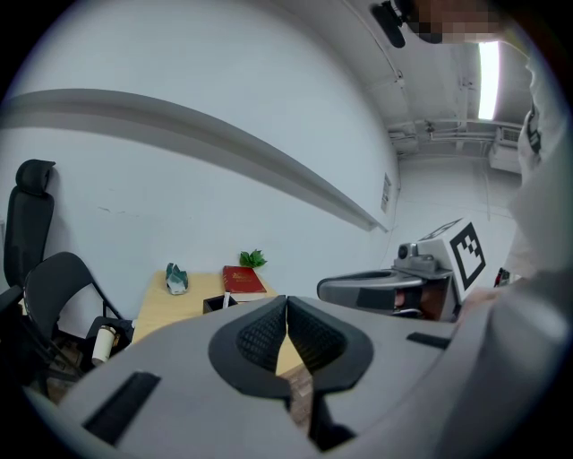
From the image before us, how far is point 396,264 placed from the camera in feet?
0.508

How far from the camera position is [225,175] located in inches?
26.08

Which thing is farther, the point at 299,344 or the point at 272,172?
the point at 272,172

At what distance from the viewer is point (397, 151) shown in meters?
2.037

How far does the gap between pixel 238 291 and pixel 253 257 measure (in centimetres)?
30.9

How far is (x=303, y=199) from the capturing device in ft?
3.331

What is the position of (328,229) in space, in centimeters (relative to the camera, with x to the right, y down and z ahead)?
(39.5, -0.9, 127.0)

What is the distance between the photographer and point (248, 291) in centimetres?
57.0

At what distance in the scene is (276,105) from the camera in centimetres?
58.3

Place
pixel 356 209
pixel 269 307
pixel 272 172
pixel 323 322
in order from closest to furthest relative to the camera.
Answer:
pixel 323 322 → pixel 269 307 → pixel 272 172 → pixel 356 209

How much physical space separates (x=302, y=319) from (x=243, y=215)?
0.753 meters

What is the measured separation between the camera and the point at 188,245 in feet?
2.024

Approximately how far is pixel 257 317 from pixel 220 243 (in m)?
0.743

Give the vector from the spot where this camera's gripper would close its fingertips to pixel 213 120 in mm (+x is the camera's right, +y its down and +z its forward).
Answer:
(-333, -537, 345)

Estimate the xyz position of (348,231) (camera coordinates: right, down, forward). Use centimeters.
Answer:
(73.1, 2.0, 152.1)

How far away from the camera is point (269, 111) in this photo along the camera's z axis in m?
0.573

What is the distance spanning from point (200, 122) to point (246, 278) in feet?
2.687

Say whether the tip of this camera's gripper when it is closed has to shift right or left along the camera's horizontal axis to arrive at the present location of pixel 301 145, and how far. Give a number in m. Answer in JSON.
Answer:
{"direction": "right", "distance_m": 0.076}

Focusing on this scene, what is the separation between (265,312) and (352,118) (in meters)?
1.615

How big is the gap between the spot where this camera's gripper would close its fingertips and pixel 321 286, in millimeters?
38

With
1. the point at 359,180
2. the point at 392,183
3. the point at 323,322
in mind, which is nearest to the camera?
the point at 323,322

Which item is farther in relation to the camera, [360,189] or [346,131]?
[360,189]

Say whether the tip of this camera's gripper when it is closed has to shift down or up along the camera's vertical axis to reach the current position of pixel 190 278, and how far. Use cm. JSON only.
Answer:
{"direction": "down", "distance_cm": 19.4}

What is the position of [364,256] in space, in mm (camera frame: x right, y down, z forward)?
(1278, 442, 2025)

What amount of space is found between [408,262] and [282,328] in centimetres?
16.2

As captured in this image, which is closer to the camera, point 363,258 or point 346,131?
point 346,131

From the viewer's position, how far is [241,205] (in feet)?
2.466
